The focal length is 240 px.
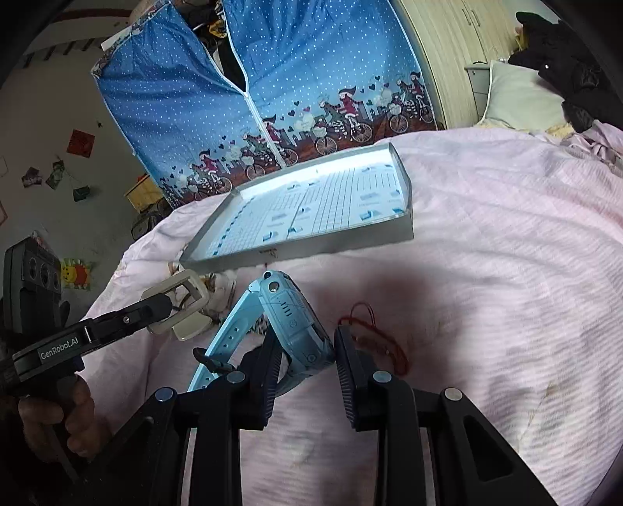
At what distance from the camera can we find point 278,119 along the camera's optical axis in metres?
0.882

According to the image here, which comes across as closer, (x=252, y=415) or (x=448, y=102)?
(x=252, y=415)

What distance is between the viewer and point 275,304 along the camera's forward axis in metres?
0.105

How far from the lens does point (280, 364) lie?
0.097m

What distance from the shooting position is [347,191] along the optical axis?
0.346m

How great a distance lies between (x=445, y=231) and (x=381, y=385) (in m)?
0.199

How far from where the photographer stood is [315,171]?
1.438 ft

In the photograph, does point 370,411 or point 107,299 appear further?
point 107,299

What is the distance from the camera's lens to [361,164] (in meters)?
0.398

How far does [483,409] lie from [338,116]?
1058mm

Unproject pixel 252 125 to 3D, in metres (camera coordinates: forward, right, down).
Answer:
(0.905, -0.244, -0.648)

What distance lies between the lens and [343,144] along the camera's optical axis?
94.6 cm

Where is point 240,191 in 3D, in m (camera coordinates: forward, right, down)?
(0.503, -0.152, -0.179)

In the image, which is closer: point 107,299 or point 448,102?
point 107,299

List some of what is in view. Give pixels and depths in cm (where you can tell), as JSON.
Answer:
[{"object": "hair clip", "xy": [189, 297]}, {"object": "red string", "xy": [370, 325]}, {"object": "light blue watch", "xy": [290, 311], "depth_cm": 10.1}, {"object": "pink cover", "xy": [505, 253], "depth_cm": 15.7}]

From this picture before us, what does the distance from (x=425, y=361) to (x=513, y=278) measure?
0.103 m

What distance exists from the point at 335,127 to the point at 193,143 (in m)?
0.690

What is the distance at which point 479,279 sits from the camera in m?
0.157
